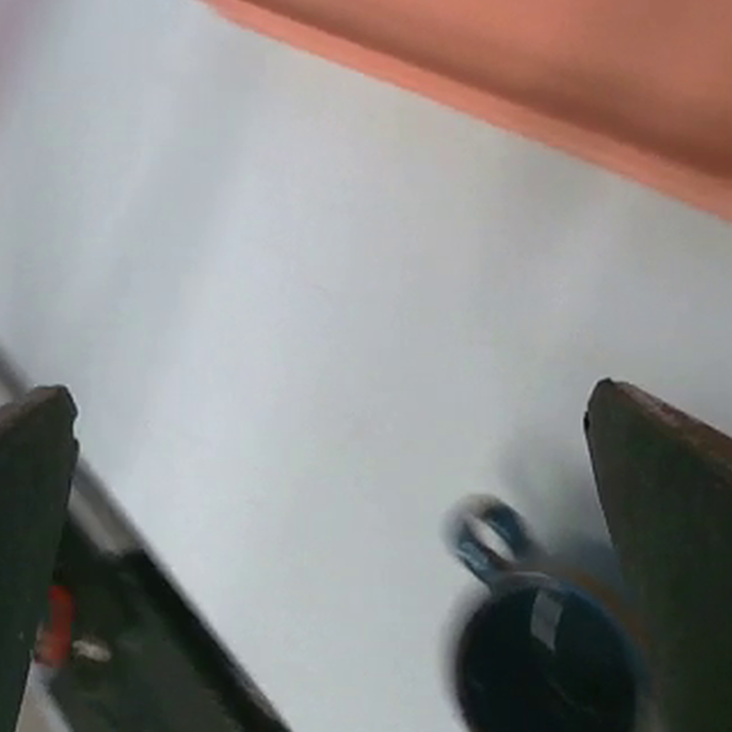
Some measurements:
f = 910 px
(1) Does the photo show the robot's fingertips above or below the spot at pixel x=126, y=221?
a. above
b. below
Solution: b
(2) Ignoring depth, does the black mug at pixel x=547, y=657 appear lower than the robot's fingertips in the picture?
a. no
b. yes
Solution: b
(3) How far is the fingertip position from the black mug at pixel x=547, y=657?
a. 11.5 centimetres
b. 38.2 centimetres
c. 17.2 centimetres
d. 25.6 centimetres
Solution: d
